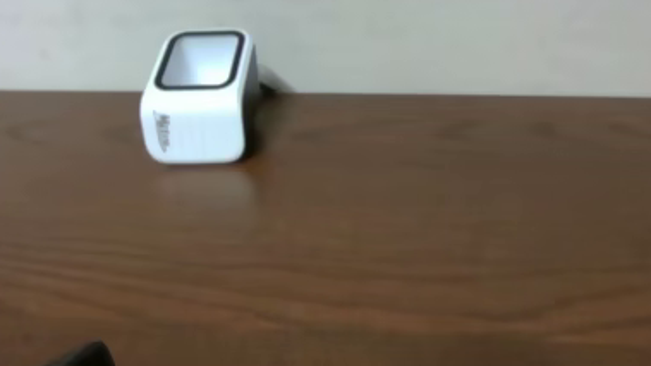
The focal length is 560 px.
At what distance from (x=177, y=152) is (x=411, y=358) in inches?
11.27

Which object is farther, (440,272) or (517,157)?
(517,157)

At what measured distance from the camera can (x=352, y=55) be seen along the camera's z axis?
1.951 ft

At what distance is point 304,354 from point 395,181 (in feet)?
0.615

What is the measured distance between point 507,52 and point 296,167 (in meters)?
0.257

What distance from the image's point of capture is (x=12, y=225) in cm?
44.6

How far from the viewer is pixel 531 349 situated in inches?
11.70

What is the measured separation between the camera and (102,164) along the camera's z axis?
52.1 centimetres

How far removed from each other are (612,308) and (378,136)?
0.882 ft

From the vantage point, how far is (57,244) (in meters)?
0.421

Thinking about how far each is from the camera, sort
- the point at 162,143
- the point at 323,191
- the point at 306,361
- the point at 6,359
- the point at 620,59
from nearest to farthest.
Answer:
the point at 306,361 < the point at 6,359 < the point at 323,191 < the point at 162,143 < the point at 620,59

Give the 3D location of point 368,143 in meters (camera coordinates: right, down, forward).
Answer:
(0.041, -0.037, 0.517)

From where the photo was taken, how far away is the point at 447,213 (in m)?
0.413

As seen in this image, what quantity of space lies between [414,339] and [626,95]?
1.352 feet

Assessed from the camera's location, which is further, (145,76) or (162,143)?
(145,76)

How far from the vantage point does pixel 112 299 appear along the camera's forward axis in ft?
1.198

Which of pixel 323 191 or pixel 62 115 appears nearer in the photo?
pixel 323 191

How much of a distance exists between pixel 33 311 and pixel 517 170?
364mm

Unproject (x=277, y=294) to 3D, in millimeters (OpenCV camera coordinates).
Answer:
(-29, 70, 355)

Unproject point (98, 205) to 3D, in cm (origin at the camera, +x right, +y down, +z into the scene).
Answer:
(-17.7, 1.8, 46.2)

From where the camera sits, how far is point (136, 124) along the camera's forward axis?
589 millimetres

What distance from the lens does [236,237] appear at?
410mm

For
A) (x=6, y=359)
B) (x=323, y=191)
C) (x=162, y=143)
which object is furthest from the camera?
(x=162, y=143)
